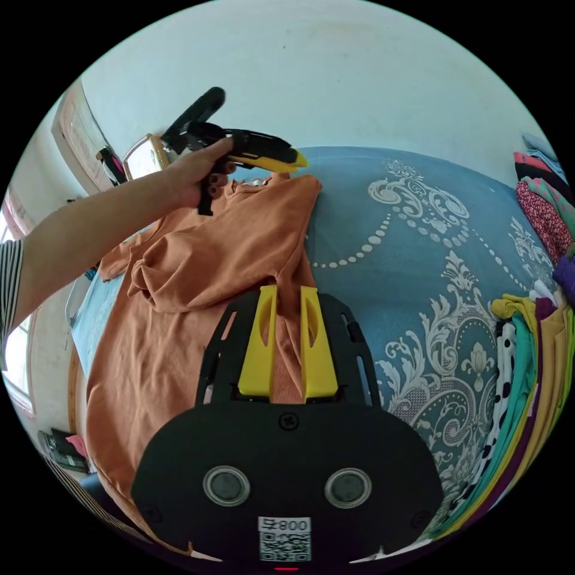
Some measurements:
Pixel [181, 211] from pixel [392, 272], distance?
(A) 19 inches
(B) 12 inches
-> A
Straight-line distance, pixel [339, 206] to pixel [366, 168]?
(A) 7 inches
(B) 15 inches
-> A
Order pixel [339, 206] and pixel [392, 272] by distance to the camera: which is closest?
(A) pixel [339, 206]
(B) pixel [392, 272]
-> B
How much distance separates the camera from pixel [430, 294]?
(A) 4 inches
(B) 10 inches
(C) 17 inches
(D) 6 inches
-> D
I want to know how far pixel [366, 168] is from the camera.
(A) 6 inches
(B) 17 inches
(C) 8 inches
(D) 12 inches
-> D
